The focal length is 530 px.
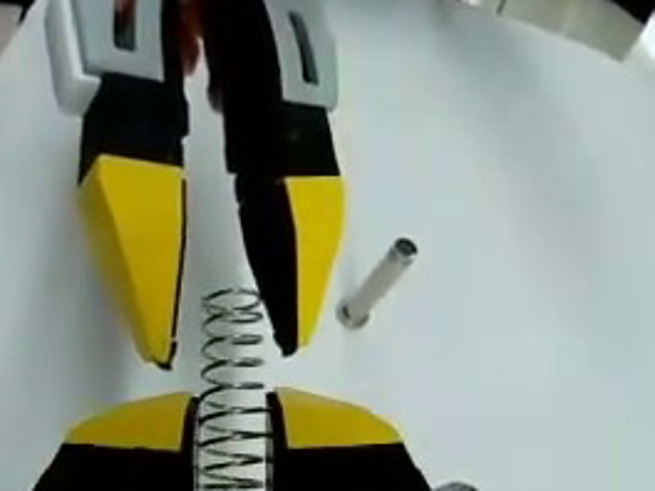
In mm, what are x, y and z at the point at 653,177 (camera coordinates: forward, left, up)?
(484, -354, 56)

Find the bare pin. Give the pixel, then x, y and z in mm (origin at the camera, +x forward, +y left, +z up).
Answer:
[373,283], at (234, -21, -17)

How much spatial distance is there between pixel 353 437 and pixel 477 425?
178 mm

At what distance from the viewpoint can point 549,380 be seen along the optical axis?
279 mm

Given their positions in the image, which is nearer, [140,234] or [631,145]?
[140,234]

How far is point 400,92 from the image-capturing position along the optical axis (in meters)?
0.396

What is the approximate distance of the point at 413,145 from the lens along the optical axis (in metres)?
0.359

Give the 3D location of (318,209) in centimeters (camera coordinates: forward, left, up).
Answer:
(14.3, 0.2, 1.0)

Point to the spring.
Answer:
(236, 385)

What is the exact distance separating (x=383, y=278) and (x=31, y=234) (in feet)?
0.536

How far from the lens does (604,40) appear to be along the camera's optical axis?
11.019ft

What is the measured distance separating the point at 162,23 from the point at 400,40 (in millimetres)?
367

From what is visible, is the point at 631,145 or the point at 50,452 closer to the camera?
the point at 50,452

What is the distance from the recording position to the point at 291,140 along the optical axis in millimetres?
141

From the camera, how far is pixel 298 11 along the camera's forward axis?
0.153 meters

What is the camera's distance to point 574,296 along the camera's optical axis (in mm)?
327

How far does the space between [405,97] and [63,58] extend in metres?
0.315

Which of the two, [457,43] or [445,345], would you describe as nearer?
[445,345]

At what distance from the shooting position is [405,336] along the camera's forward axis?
0.864ft
